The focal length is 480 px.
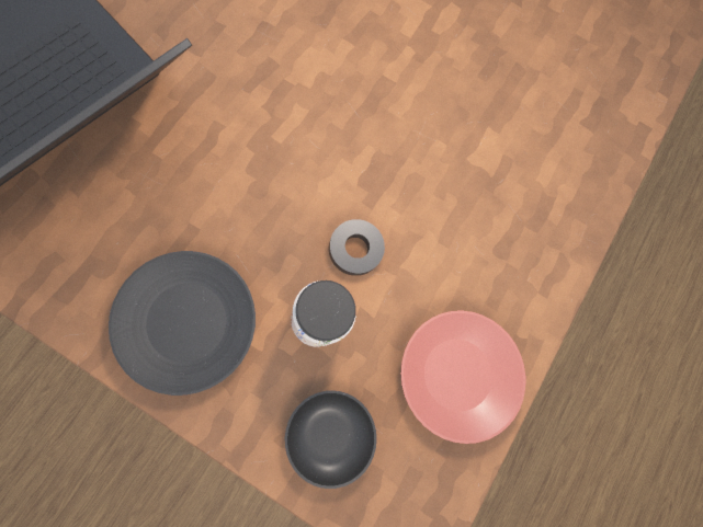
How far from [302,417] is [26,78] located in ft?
1.83

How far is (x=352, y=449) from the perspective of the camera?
582 mm

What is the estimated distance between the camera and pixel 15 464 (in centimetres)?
135.4

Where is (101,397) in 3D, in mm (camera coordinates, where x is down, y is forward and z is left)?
(394, 1418, 739)

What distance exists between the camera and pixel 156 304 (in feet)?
1.91

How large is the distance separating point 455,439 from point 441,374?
0.08 m

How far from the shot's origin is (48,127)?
1.962 ft

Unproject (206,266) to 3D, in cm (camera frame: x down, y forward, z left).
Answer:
(0.4, 58.7, 17.8)

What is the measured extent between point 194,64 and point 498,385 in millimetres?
588

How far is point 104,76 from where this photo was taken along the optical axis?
2.035 feet

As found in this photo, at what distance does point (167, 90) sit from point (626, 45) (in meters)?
0.70

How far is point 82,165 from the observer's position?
606 mm

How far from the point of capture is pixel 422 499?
587 millimetres

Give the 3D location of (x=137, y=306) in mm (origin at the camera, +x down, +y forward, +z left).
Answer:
(51, 573, 257)

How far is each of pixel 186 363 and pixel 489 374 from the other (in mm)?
373

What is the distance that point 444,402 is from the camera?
1.996ft

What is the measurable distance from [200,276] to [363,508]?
33.6 centimetres

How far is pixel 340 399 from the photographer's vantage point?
582 millimetres
